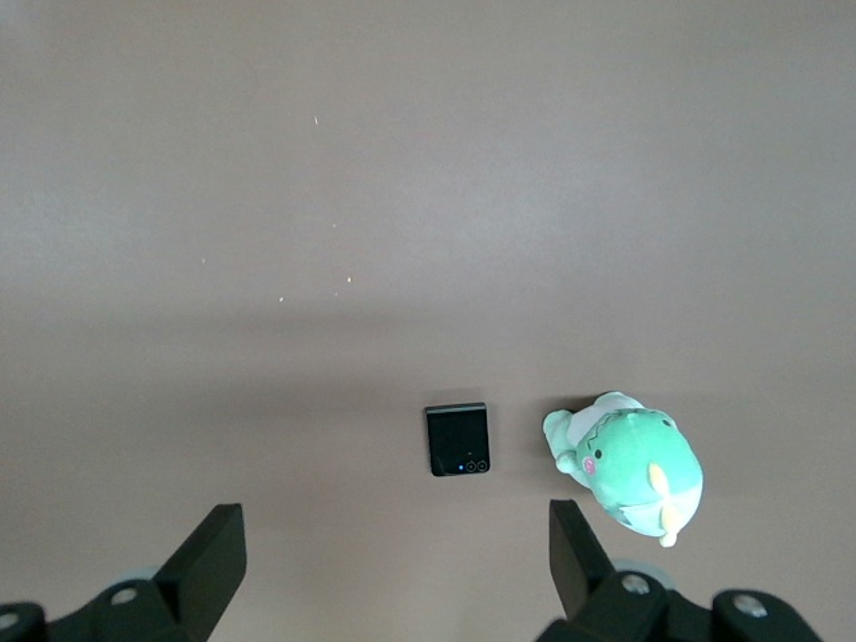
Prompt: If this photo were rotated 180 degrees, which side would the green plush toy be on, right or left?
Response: left

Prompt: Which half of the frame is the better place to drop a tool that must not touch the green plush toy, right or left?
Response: left

